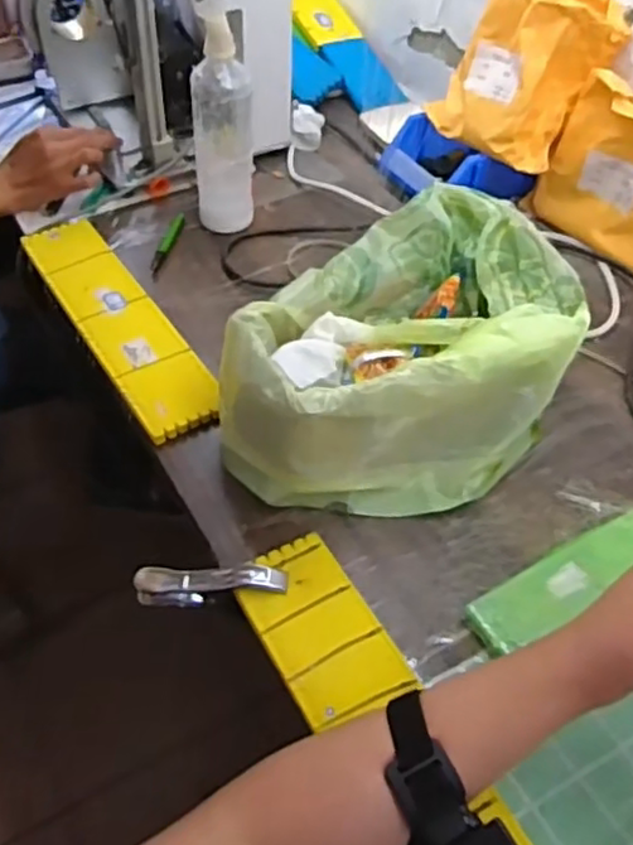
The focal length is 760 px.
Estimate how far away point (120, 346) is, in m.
0.78
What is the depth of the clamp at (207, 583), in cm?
59.1
